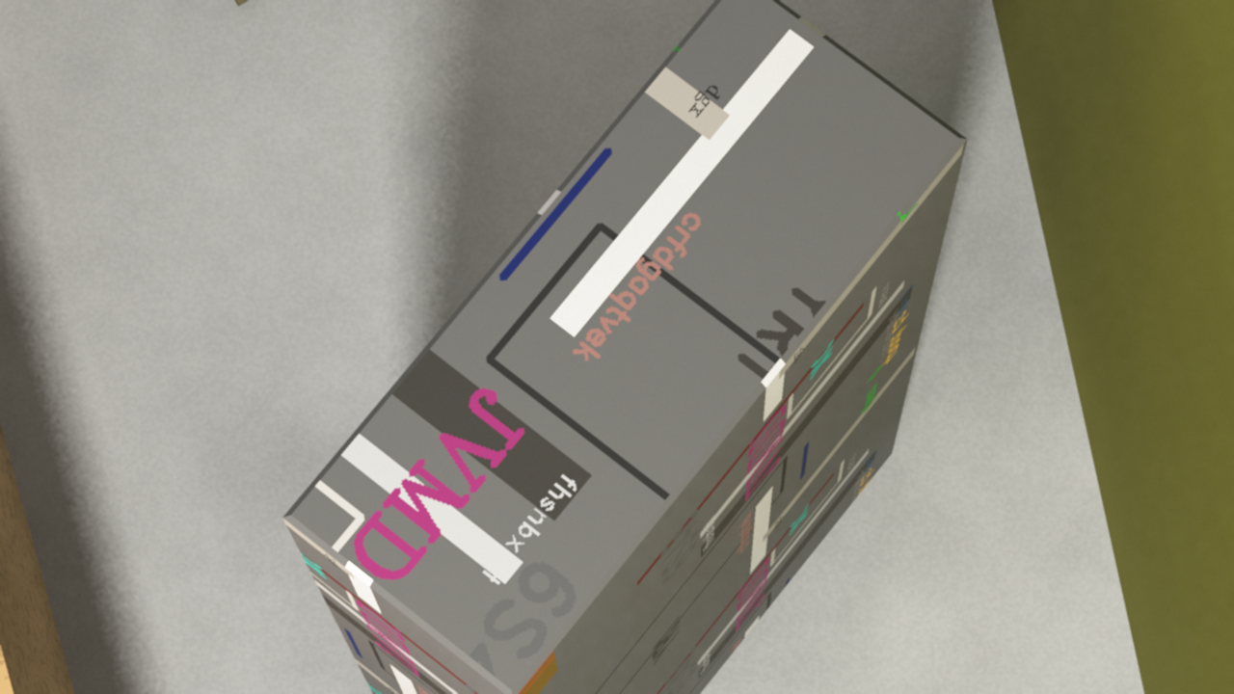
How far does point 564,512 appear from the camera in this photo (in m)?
0.432

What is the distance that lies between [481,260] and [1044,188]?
9.7 cm

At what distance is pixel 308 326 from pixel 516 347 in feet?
0.602

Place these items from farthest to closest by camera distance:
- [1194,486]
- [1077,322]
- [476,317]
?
[1077,322] → [1194,486] → [476,317]

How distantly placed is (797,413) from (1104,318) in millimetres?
109

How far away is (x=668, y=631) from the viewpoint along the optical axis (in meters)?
0.510

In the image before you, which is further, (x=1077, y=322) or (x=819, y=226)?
(x=1077, y=322)

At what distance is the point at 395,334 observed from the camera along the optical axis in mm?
616

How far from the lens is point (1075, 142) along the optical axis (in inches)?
22.37

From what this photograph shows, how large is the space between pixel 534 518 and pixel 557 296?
0.028 m

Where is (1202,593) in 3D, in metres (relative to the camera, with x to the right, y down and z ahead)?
(0.086, 0.036, 0.527)

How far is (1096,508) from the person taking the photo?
60.6cm

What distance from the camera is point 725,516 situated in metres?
0.481

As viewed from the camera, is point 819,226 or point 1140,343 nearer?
point 819,226

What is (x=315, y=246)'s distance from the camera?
2.036ft

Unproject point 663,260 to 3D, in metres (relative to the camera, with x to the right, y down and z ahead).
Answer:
(0.006, -0.011, 0.440)

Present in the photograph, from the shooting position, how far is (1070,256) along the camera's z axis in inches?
23.36

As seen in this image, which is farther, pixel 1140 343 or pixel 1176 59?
pixel 1140 343

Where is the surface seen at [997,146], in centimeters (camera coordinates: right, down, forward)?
(6.6, -3.5, 62.3)

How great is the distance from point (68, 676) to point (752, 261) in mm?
204

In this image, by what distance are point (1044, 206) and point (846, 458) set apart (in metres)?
0.078

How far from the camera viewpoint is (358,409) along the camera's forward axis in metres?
0.613

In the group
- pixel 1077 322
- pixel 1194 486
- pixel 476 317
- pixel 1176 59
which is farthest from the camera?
pixel 1077 322
